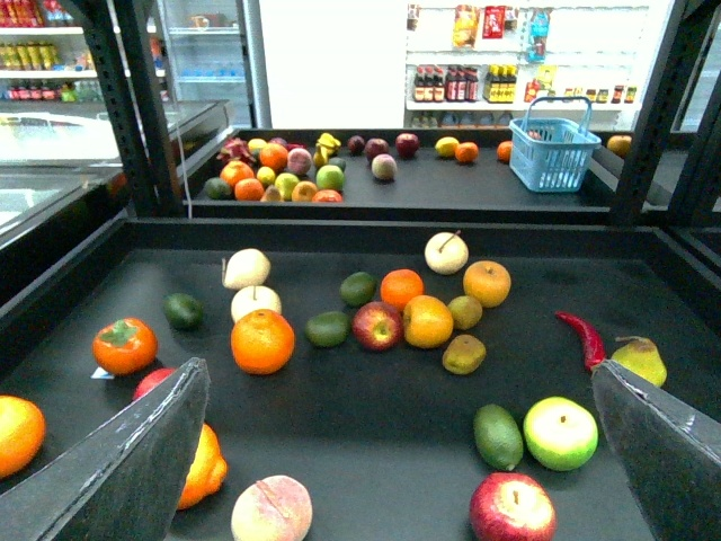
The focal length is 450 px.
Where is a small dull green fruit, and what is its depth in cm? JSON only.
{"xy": [464, 310], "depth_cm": 77.6}
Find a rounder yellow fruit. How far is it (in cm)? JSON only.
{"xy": [487, 283], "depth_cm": 83.2}
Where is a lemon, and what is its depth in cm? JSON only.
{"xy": [447, 148], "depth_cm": 169.5}
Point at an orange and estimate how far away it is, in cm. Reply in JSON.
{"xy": [402, 287], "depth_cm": 80.5}
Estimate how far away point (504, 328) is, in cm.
79.6
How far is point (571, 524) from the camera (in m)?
0.492
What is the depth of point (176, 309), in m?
0.767
